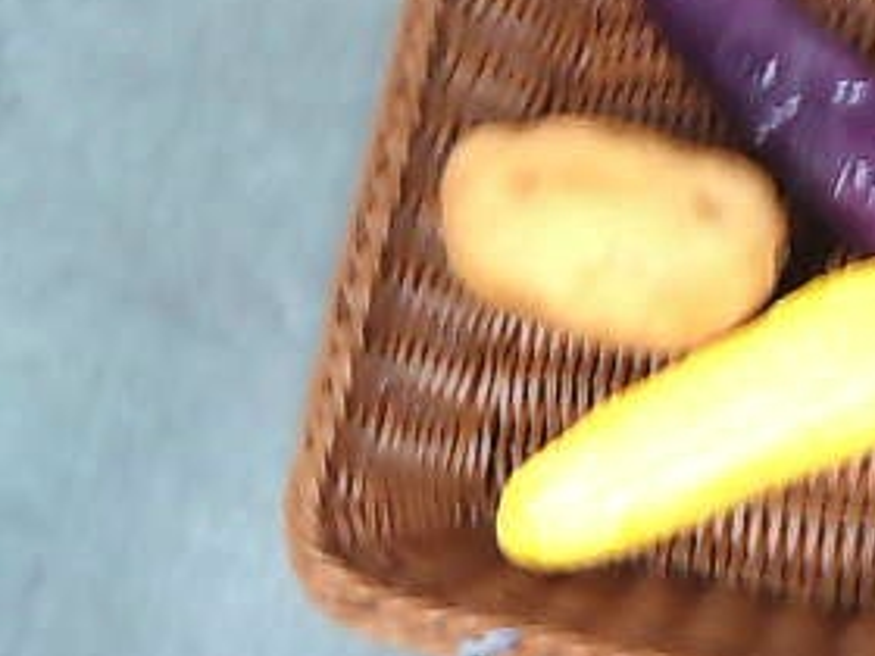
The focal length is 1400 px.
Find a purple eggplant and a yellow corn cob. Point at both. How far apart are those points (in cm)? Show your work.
Purple eggplant: pixel (854, 145), depth ≈ 34.7 cm
Yellow corn cob: pixel (860, 363), depth ≈ 33.7 cm
Gap in the image plane ≈ 5.4 cm
Depth gap = 34.7 − 33.7 = 1.0 cm
Total distance = √(gap in the image plane² + depth gap²) = √(5.4² + 1.0²) = 5.5 cm
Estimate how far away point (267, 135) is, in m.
0.48
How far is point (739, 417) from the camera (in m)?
0.35
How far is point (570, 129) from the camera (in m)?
0.36
